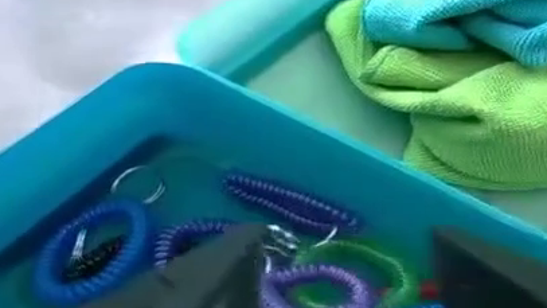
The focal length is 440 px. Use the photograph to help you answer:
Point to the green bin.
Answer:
(268, 15)

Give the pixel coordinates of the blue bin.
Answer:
[26,190]

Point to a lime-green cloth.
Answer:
(511, 123)

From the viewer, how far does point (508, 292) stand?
74mm

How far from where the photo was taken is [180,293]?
0.217 ft

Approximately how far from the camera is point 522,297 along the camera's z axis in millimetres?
71

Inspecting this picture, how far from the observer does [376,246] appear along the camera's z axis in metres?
0.206

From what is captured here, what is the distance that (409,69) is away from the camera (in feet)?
0.783

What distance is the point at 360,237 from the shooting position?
0.208 meters
